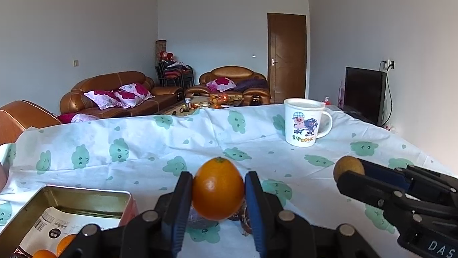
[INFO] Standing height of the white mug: 0.088 metres.
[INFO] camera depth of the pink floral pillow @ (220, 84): 3.645 metres.
